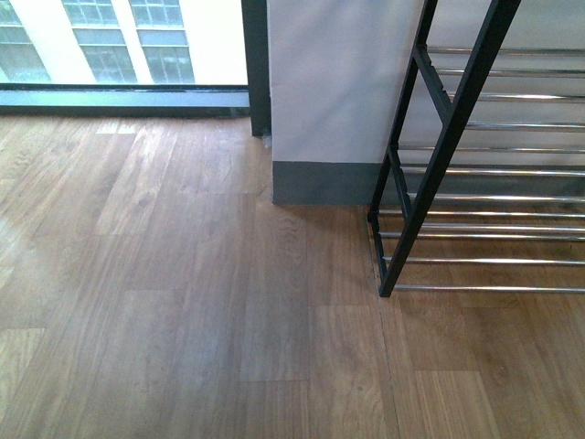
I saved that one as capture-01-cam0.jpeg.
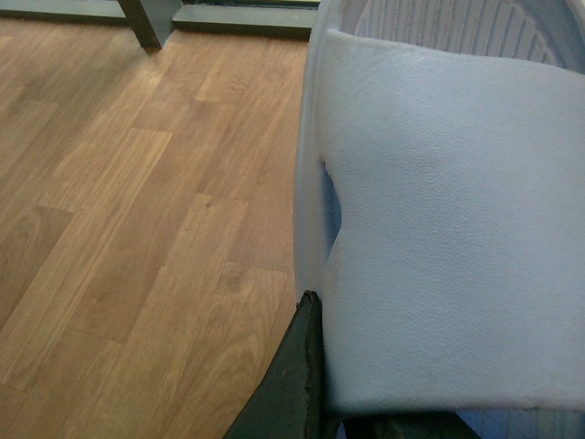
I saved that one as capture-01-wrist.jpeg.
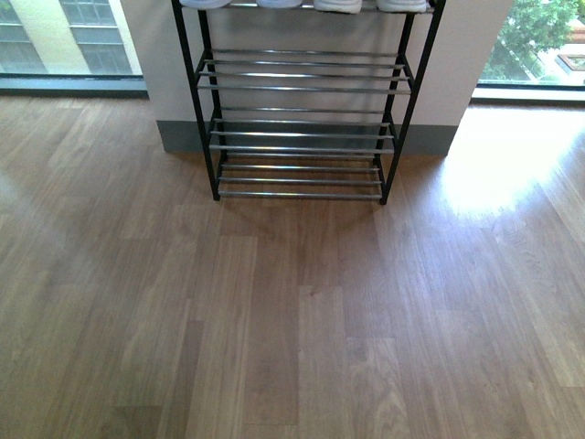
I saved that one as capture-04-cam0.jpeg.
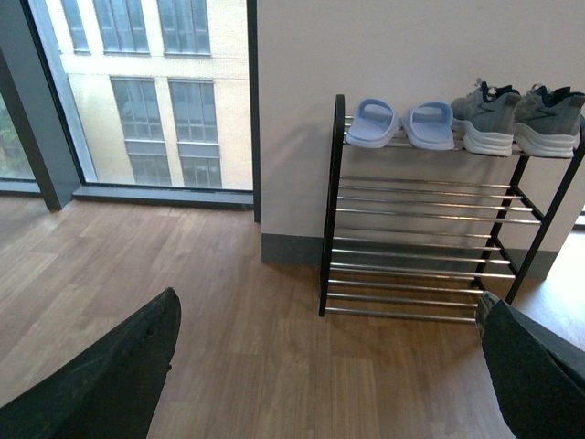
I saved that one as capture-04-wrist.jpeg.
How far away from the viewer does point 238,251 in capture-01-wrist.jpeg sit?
Its depth is about 60 cm.

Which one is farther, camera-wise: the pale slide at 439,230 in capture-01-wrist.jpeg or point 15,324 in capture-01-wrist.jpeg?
Point 15,324 in capture-01-wrist.jpeg sits farther back.

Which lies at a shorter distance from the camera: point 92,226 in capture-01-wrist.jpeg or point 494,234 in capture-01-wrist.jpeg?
Point 494,234 in capture-01-wrist.jpeg, it seems.

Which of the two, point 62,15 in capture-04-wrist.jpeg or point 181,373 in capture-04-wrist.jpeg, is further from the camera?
I'd go with point 62,15 in capture-04-wrist.jpeg.

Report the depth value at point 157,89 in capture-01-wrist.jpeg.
About 84 cm from the camera.

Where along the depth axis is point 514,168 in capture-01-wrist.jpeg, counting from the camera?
About 7 cm from the camera.

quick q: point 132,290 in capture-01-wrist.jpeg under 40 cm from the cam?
no

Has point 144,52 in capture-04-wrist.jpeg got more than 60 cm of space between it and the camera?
yes

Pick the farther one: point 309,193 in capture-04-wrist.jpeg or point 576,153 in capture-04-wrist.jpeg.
The farther one is point 309,193 in capture-04-wrist.jpeg.

